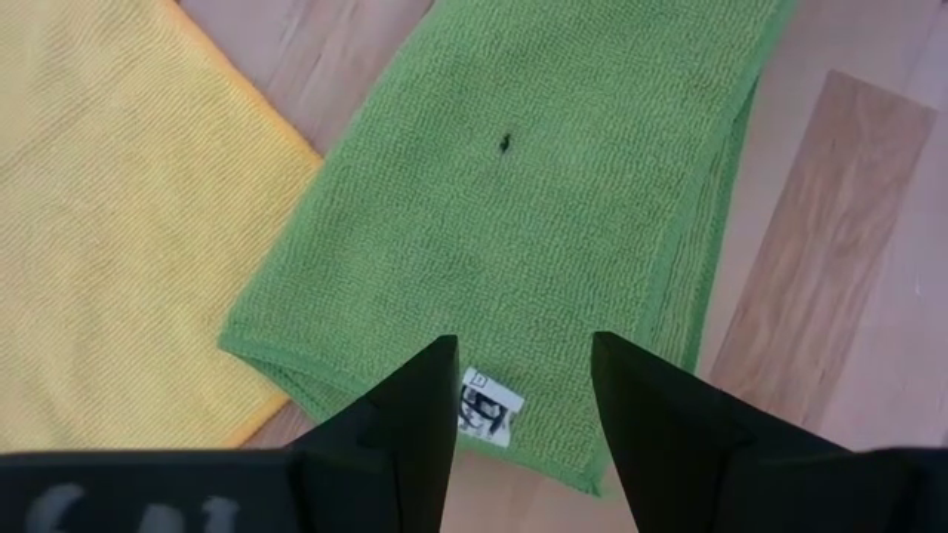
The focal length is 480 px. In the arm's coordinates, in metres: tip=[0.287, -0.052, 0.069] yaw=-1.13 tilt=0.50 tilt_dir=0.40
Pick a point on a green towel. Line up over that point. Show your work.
Green towel: at (508, 221)
Where the gripper would land: (501, 350)
Offset right in the picture ≈ 0.004 m
Offset up in the picture ≈ 0.050 m
Picture right, in the arm's axes = (cos(yaw), sin(yaw)) = (cos(-1.13), sin(-1.13)) = (0.427, -0.904)
Picture up, in the arm's axes = (-sin(yaw), cos(yaw)) = (0.904, 0.427)
Move = offset right * picture right + offset up * picture up = 0.004 * (0.427, -0.904) + 0.050 * (0.904, 0.427) = (0.047, 0.018) m
New position = tip + move = (0.287, -0.052) + (0.047, 0.018) = (0.334, -0.034) m
Distance to move = sqrt(0.047^2 + 0.018^2) = 0.050 m
Lined up to begin with (within 0.02 m)? 0.050 >= 0.02, so no
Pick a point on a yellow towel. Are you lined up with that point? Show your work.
Yellow towel: at (156, 165)
Where the gripper would land: (501, 350)
Offset right in the picture ≈ -0.139 m
Offset up in the picture ≈ 0.075 m
Picture right, in the arm's axes = (cos(yaw), sin(yaw)) = (cos(-1.13), sin(-1.13)) = (0.427, -0.904)
Picture up, in the arm's axes = (-sin(yaw), cos(yaw)) = (0.904, 0.427)
Move = offset right * picture right + offset up * picture up = -0.139 * (0.427, -0.904) + 0.075 * (0.904, 0.427) = (0.008, 0.158) m
New position = tip + move = (0.287, -0.052) + (0.008, 0.158) = (0.295, 0.106) m
Distance to move = sqrt(0.008^2 + 0.158^2) = 0.158 m
Lined up (within 0.02 m)? 0.158 >= 0.02, so no
